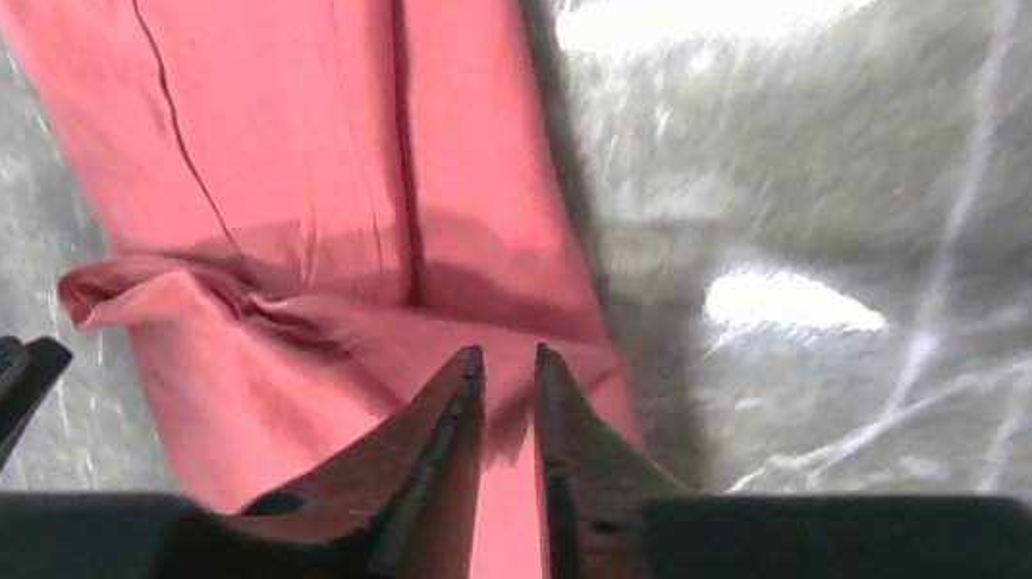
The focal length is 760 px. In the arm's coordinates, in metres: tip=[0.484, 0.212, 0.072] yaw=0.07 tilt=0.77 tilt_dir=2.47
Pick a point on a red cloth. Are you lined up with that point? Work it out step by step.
Red cloth: pixel (255, 12)
Where the gripper would land if lowered straight down: (637, 281)
Offset right in the image ≈ -0.122 m
Offset up in the image ≈ 0.060 m
Image right, in the arm's axes = (cos(yaw), sin(yaw)) = (cos(0.07), sin(0.07)) = (0.998, 0.070)
Image up, in the arm's axes = (-sin(yaw), cos(yaw)) = (-0.070, 0.998)
Move = offset right × image right + offset up × image up = -0.122 × (0.998, 0.070) + 0.060 × (-0.070, 0.998) = (-0.126, 0.051) m
Target = tip + move = (0.484, 0.212) + (-0.126, 0.051) = (0.358, 0.263) m
Length of the move = √((-0.126)² + 0.051²) = 0.136 m
Lined up (within 0.02 m)? 0.136 ≥ 0.02, so no
